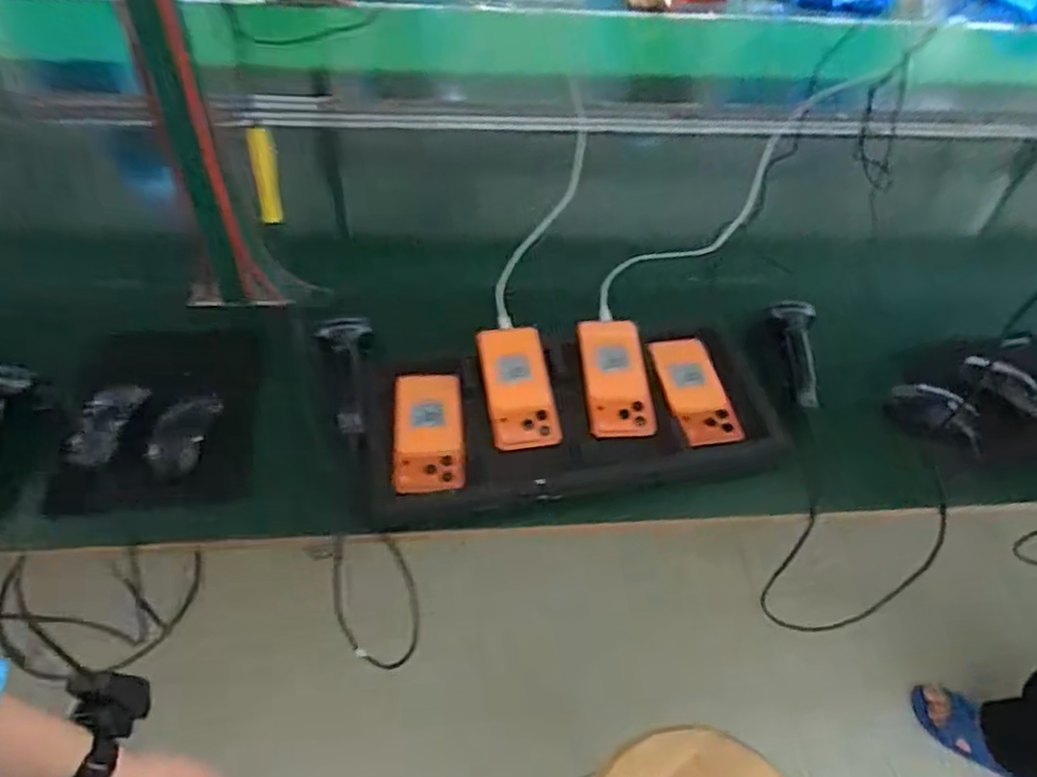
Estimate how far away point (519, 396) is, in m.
0.86
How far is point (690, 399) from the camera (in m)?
0.88
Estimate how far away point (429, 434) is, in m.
0.81
